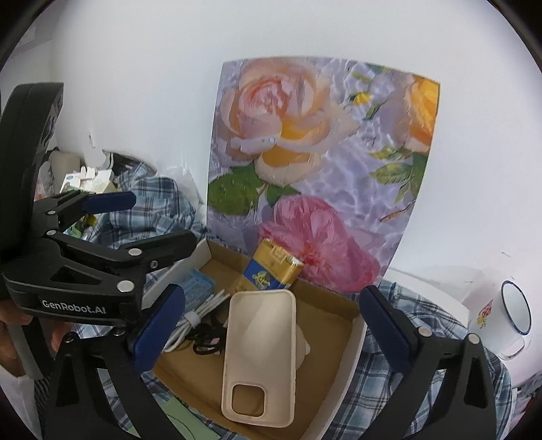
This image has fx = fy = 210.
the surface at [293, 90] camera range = 8.4 inches.
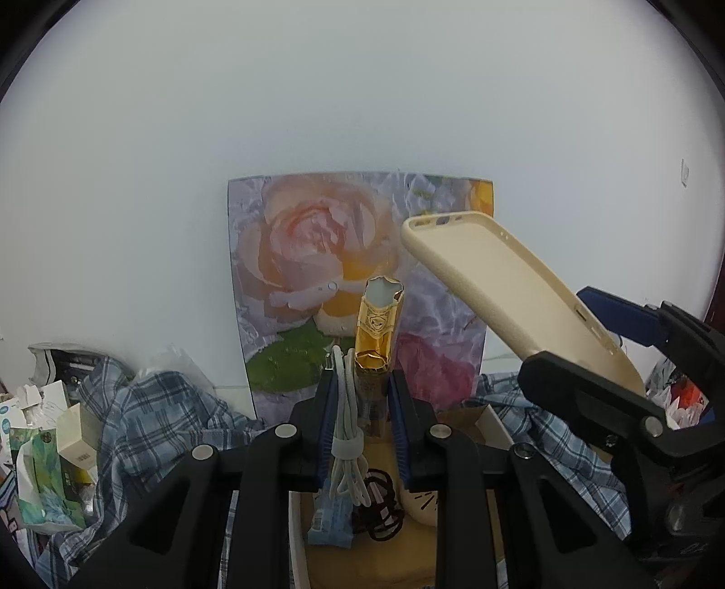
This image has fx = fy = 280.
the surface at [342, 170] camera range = 10.7 inches.
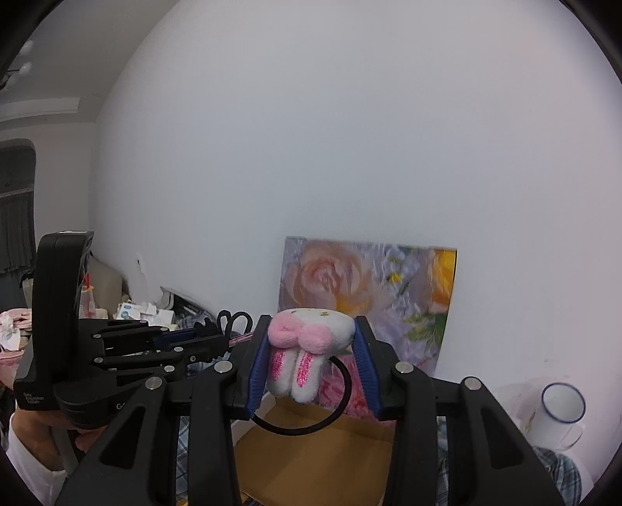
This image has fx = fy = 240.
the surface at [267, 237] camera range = 18.8 inches.
